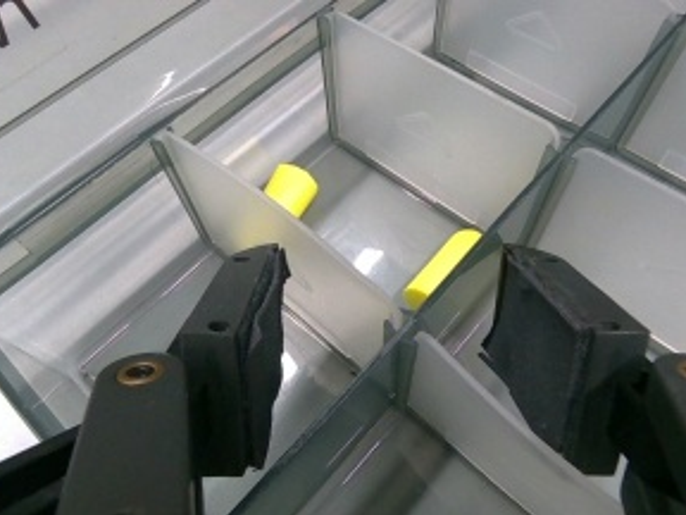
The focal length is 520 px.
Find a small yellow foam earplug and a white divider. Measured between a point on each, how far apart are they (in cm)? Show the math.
Small yellow foam earplug: pixel (294, 187), depth ≈ 13.3 cm
White divider: pixel (341, 303), depth ≈ 9.3 cm
Gap in the image plane ≈ 3.2 cm
Depth gap = 13.3 - 9.3 = 4.0 cm
Distance = √(gap in the image plane² + depth gap²) = √(3.2² + 4.0²) = 5.1 cm
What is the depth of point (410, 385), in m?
0.095
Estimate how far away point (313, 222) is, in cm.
14.1
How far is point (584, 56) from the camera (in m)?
0.136
